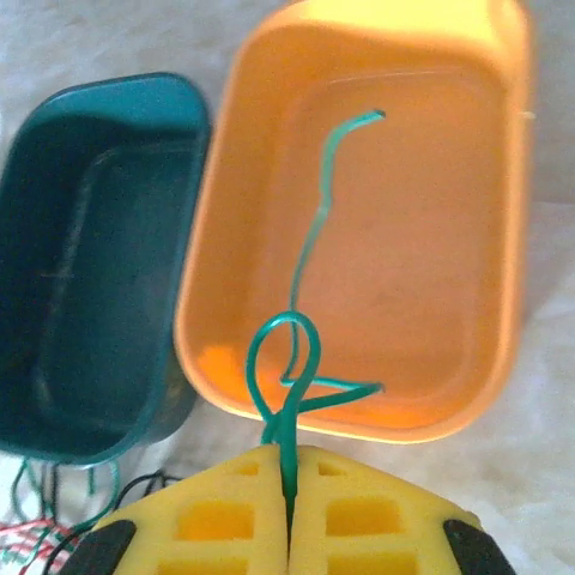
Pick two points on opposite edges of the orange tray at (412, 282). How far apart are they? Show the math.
Actual size ≈ 16.3 cm
Edges: (200, 200), (523, 227)
Size in pixels = √((523 - 200)² + (227 - 200)²) = 324 px
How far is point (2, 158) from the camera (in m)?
0.335
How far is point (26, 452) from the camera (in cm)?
26.1
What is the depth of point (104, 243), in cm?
36.3
